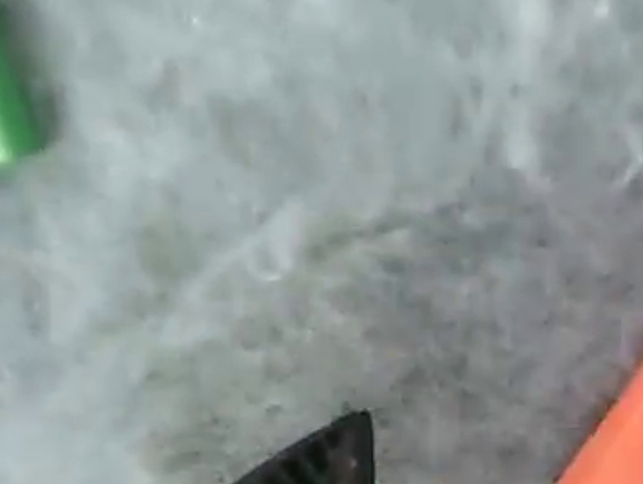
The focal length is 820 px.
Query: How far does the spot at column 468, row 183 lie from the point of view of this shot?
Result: 12.2 cm
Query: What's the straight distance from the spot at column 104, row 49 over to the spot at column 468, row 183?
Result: 5.5 cm
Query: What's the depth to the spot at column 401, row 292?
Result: 12.7 cm
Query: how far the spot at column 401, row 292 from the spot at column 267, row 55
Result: 4.0 cm
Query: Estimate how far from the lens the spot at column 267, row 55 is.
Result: 12.0 cm
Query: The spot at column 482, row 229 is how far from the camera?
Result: 12.4 cm
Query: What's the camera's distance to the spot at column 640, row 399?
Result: 12.3 cm
